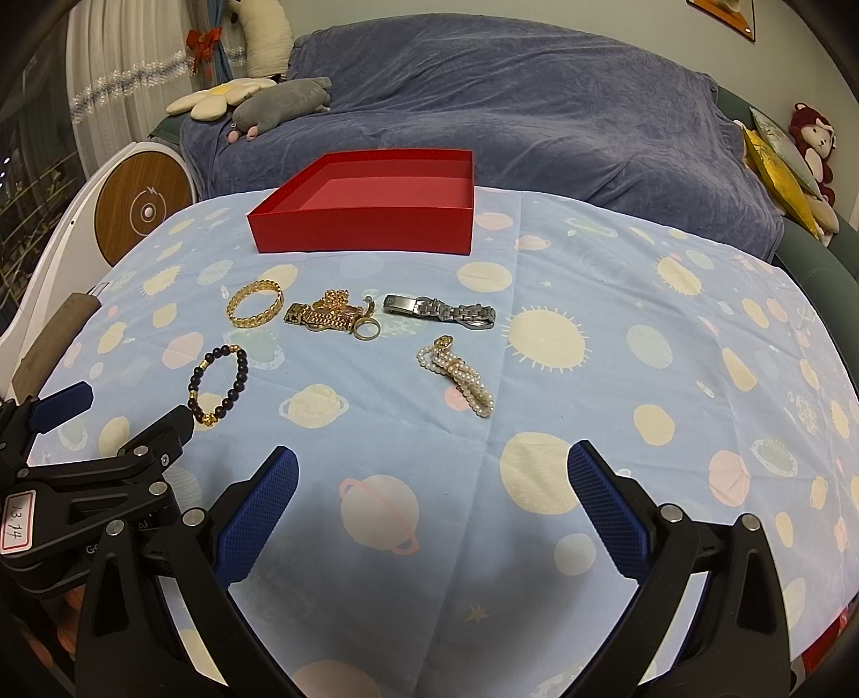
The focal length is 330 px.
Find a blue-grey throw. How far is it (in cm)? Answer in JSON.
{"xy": [510, 102], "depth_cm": 92.3}
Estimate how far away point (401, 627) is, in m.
0.115
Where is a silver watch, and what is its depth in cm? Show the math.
Position in the image: (441, 310)
Opposite edges: (382, 304), (495, 319)
Size in the image = √((495 - 382)² + (319 - 304)²) = 114 px
Physical size ≈ 8.7 cm
Distance from the camera = focal length · physical size / size in the image = 330 · 8.7 / 114 = 25.2 cm
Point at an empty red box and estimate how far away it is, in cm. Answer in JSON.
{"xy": [365, 228], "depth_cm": 30.2}
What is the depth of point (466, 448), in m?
0.182
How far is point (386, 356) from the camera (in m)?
0.230
